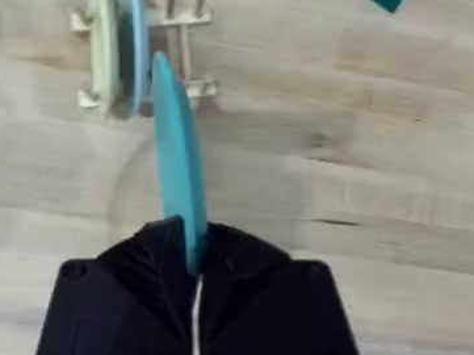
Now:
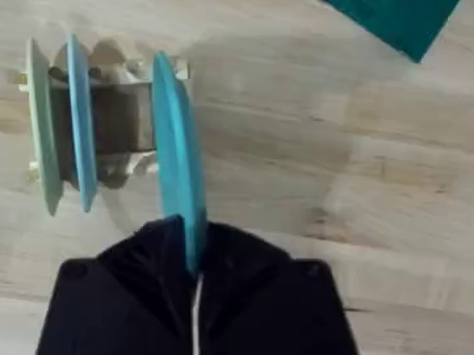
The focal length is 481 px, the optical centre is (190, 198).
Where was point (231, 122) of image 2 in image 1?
[245, 61]
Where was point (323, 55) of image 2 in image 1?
[318, 6]
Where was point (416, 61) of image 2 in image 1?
[392, 11]
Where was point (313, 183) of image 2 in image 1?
[313, 112]
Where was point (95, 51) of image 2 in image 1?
out of view
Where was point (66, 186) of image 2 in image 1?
[107, 114]
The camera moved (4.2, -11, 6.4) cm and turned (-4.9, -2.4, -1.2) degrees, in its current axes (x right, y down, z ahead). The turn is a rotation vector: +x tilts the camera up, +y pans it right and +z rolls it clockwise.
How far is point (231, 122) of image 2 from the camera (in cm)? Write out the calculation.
In image 1: (245, 61)
Lens distortion: small
Without the rotation = (245, 61) rotated by (4.9, 2.4, 1.2) degrees = (271, 16)
Shift in y = 16 − 122 = -106 px
Pixels from centre = 16 − 198 = -182 px
Depth = (focal length × move down − pixels from centre × move ahead) ÷ shift = (481 × (-11) − (-182) × 6.4) ÷ (-106) = (-5291 − (-1164.8)) ÷ (-106) = -4126.2 ÷ (-106) = 38.9 cm
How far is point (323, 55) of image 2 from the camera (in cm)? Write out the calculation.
In image 1: (318, 6)
Lens distortion: small
Without the rotation = (318, 6) rotated by (4.9, 2.4, 1.2) degrees = (350, -43)
Shift in y = -43 − 55 = -98 px
Pixels from centre = -43 − 198 = -241 px
Depth = (focal length × move down − pixels from centre × move ahead) ÷ shift = (481 × (-11) − (-241) × 6.4) ÷ (-98) = (-5291 − (-1542.4)) ÷ (-98) = -3748.6 ÷ (-98) = 38.3 cm
